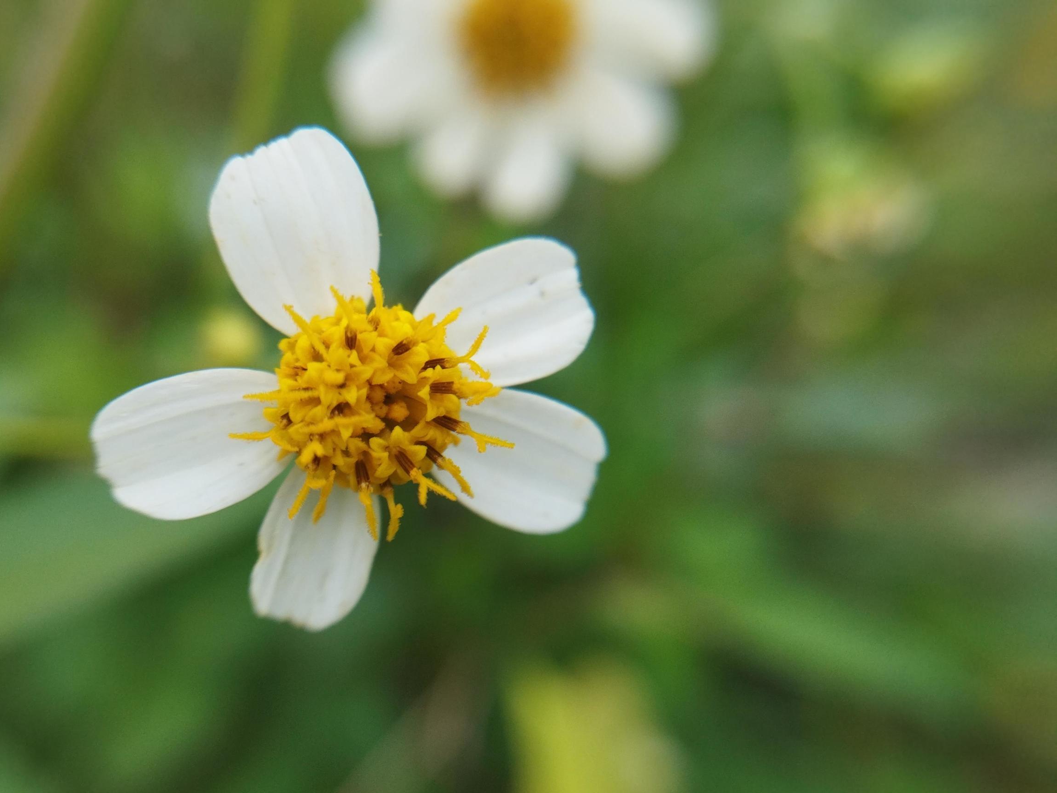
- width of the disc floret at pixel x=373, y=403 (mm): 13
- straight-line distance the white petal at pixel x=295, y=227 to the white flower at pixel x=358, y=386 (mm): 8
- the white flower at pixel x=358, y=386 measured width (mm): 24
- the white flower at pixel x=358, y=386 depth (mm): 57
